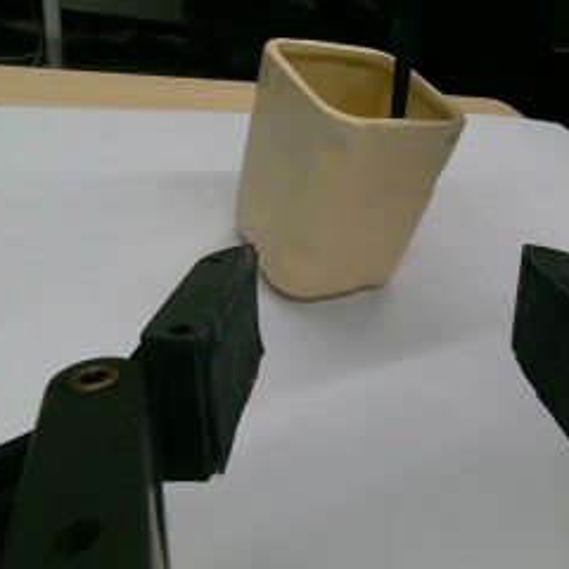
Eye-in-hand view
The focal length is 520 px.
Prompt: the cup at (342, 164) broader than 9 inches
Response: no

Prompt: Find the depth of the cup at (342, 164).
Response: about 22.1 centimetres

